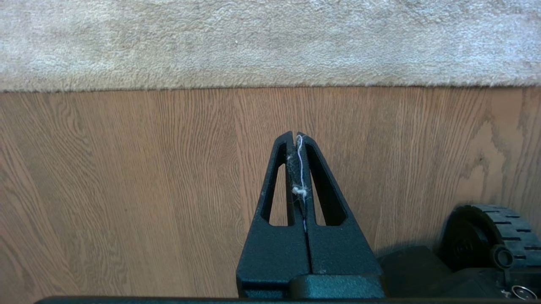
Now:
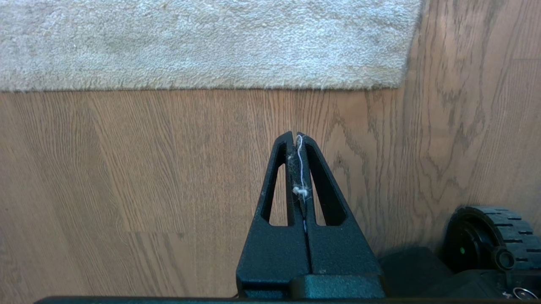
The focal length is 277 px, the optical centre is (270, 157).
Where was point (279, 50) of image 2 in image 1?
[450, 46]
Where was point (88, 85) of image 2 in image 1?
[241, 82]
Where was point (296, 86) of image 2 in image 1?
[463, 83]
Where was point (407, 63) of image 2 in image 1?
out of view
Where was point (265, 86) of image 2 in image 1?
[428, 83]
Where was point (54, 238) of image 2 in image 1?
[167, 239]
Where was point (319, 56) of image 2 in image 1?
[493, 52]
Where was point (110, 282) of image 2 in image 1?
[217, 283]
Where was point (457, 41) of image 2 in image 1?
out of view
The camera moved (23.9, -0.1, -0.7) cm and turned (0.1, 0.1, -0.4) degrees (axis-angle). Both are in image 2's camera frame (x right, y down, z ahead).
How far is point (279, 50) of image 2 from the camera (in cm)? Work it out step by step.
In image 1: (450, 46)
Lens distortion: small
With the camera's turn undone = (450, 46) rotated by (-0.1, -0.1, 0.4) degrees = (450, 48)
Shift in x = 450 - 279 = 171 px
Pixels from centre = 450 - 270 = 180 px
Depth = (focal length × move right - pixels from centre × move ahead) / shift = (277 × 23.9 - 180 × (-0.7)) / 171 = (6620.3 - (-126)) / 171 = 6746.3 / 171 = 39.5 cm
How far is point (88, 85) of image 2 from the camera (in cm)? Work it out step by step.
In image 1: (241, 82)
Lens distortion: small
With the camera's turn undone = (241, 82) rotated by (-0.1, -0.1, 0.4) degrees = (241, 82)
Shift in x = 241 - 88 = 153 px
Pixels from centre = 241 - 270 = -29 px
Depth = (focal length × move right - pixels from centre × move ahead) / shift = (277 × 23.9 - (-29) × (-0.7)) / 153 = (6620.3 - 20.3) / 153 = 6600 / 153 = 43.1 cm
